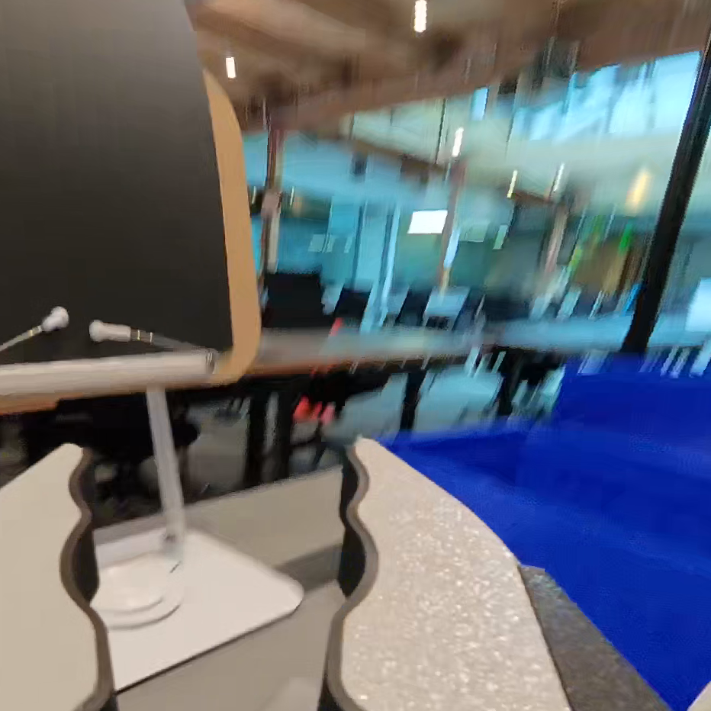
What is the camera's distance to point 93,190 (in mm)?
415

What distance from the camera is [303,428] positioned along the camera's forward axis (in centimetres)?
379.0

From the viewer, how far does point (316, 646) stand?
0.369 meters

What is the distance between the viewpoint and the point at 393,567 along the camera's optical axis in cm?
8.9

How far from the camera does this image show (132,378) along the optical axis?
40.9cm

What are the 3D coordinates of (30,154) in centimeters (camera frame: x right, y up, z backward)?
(-20.4, 12.3, -38.4)

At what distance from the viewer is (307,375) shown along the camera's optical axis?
245.9 cm

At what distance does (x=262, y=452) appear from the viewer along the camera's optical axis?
2.638 metres

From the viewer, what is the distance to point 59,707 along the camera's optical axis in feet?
0.190

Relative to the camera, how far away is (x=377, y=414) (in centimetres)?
433.7
